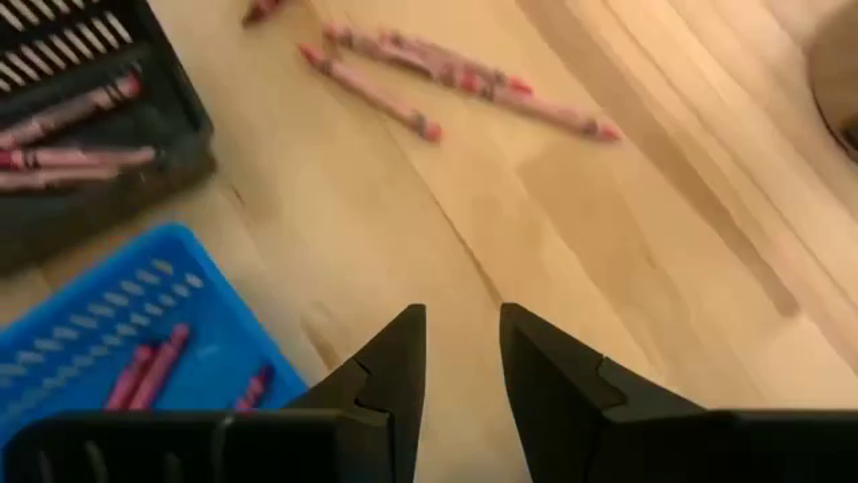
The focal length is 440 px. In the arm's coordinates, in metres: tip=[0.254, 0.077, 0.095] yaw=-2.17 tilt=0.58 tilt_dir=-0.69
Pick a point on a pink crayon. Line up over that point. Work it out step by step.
Pink crayon: at (168, 353)
Going straight down, the gripper lands at: (434, 328)
Gap right in the image ~ -0.123 m
Gap up in the image ~ -0.011 m
Image right, in the arm's axes = (cos(yaw), sin(yaw)) = (cos(-2.17), sin(-2.17)) = (-0.564, -0.826)
Image up, in the arm's axes = (-sin(yaw), cos(yaw)) = (0.826, -0.564)
Move = gap right * image right + gap up * image up = -0.123 * (-0.564, -0.826) + (-0.011) * (0.826, -0.564) = (0.060, 0.108) m
Goal = tip + move = (0.254, 0.077) + (0.060, 0.108) = (0.314, 0.185) m
Length of the move = sqrt(0.060**2 + 0.108**2) = 0.124 m
Already lined up (within 0.02 m)? 0.124 >= 0.02, so no
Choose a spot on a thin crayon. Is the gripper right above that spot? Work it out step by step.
Thin crayon: at (404, 113)
Going straight down, the gripper lands at: (434, 328)
Gap right in the image ~ -0.016 m
Gap up in the image ~ 0.116 m
Image right, in the arm's axes = (cos(yaw), sin(yaw)) = (cos(-2.17), sin(-2.17)) = (-0.564, -0.826)
Image up, in the arm's axes = (-sin(yaw), cos(yaw)) = (0.826, -0.564)
Move = gap right * image right + gap up * image up = -0.016 * (-0.564, -0.826) + 0.116 * (0.826, -0.564) = (0.105, -0.052) m
Goal = tip + move = (0.254, 0.077) + (0.105, -0.052) = (0.359, 0.025) m
Length of the move = sqrt(0.105**2 + (-0.052)**2) = 0.117 m
Lined up (within 0.02 m)? 0.117 >= 0.02, so no
